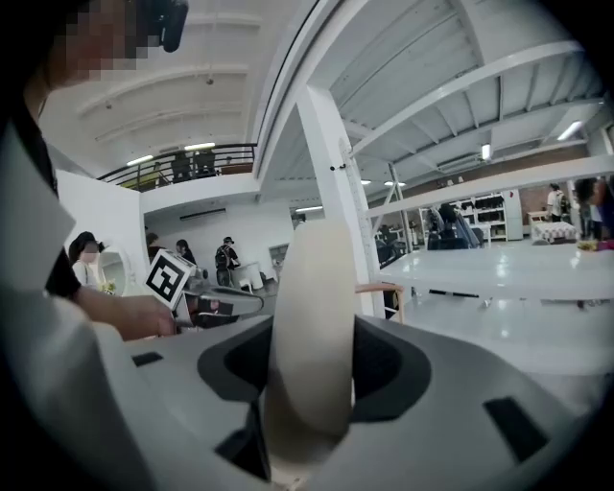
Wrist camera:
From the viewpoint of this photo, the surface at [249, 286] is 350.7 cm away.
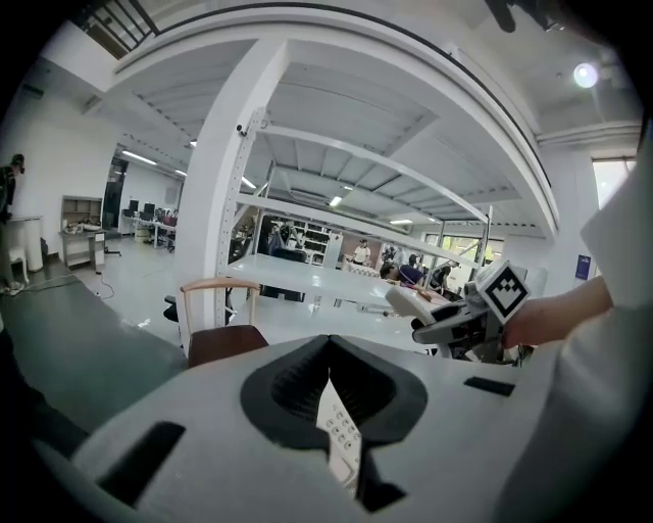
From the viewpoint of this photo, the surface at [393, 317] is 158.9 cm away.
